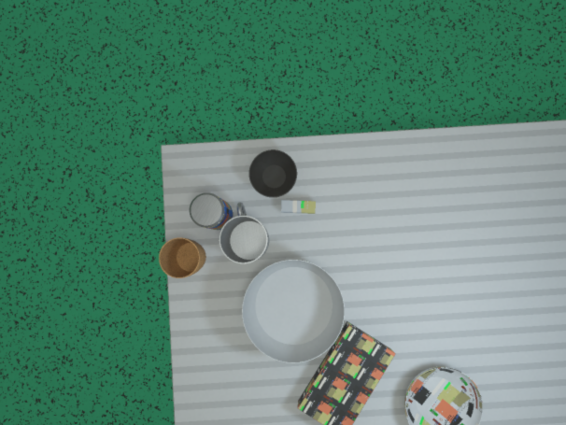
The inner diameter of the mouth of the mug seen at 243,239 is 0.087 meters.
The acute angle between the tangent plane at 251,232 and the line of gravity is 90°.
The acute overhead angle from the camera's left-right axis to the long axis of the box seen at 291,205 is 2°.
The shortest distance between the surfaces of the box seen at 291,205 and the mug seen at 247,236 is 0.046 meters.
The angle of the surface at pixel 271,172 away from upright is 89°.
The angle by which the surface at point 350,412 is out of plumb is 90°.
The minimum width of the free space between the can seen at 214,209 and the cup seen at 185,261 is 0.034 meters.
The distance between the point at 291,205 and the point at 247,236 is 0.115 meters.
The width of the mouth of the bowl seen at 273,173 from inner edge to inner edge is 0.096 meters.
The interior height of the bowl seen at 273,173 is 0.039 meters.
